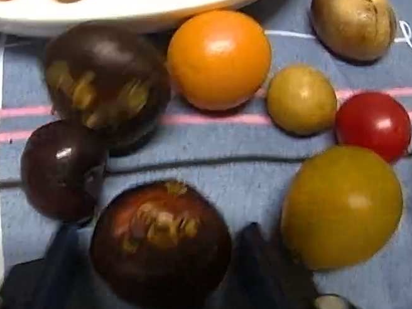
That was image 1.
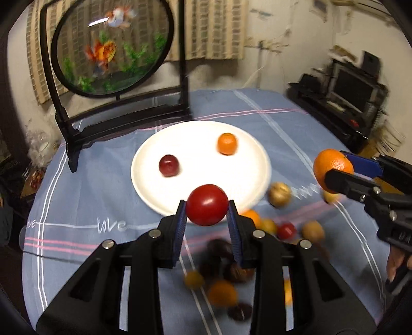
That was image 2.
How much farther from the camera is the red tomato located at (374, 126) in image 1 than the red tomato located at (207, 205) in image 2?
0.9 inches.
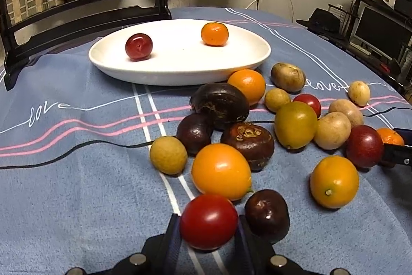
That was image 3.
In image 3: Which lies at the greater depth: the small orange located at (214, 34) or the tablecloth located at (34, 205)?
The small orange.
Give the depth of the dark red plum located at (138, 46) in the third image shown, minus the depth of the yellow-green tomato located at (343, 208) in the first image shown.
5.4 inches.
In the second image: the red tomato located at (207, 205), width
~1.2 inches.
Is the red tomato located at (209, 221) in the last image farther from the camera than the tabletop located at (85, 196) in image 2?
No.
